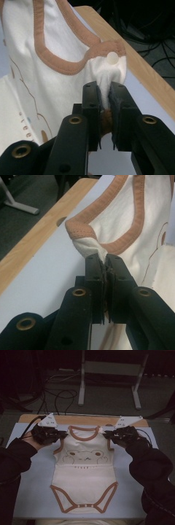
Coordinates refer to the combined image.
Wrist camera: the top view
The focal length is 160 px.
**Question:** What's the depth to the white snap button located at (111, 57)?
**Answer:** About 11.7 centimeters.

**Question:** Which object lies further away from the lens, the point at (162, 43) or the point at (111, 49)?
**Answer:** The point at (162, 43).

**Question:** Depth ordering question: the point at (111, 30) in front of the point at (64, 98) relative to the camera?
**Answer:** No.

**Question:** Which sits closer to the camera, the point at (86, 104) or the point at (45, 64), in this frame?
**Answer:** The point at (86, 104).

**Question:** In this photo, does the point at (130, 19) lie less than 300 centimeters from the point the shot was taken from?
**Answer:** Yes.

